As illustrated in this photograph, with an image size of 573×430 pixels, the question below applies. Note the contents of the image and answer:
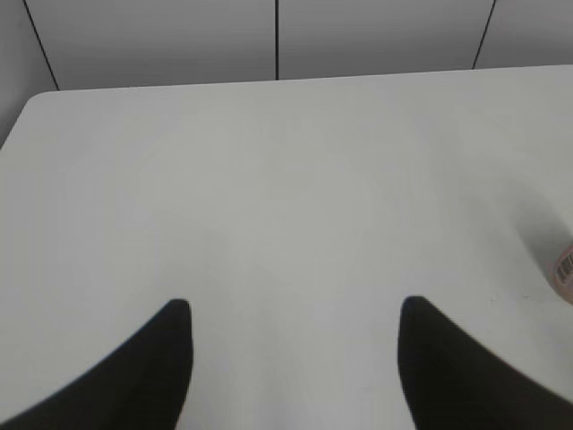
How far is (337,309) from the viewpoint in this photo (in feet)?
1.348

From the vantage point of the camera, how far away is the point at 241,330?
39.6 centimetres

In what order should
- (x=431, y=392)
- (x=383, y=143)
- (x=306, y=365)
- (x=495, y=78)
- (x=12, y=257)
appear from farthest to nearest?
(x=495, y=78) > (x=383, y=143) > (x=12, y=257) > (x=306, y=365) > (x=431, y=392)

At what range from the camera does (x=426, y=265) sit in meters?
0.448

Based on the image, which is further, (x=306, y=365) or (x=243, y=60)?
(x=243, y=60)

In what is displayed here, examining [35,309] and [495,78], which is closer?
[35,309]

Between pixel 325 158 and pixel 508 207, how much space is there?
0.726 feet

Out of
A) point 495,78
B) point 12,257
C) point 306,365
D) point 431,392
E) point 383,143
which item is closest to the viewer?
point 431,392

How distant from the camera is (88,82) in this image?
2.428ft

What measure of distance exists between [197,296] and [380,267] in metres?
0.183

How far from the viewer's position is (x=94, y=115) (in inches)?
25.08

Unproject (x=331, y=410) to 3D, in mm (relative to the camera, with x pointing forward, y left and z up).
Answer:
(346, -35, -164)

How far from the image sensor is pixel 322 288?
0.427 metres

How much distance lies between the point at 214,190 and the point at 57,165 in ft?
0.676

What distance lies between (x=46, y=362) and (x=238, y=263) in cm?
18.5

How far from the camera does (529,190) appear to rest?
528mm

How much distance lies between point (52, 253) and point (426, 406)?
0.452 meters

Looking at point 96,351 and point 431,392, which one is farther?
point 96,351

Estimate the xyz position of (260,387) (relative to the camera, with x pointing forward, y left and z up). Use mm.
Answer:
(360, 21, -152)

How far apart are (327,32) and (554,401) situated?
2.383ft

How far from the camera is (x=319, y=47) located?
74.4cm

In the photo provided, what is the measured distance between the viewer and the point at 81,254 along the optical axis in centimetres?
45.6

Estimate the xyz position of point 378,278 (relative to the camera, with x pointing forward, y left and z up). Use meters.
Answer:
(0.437, -0.091, -0.077)
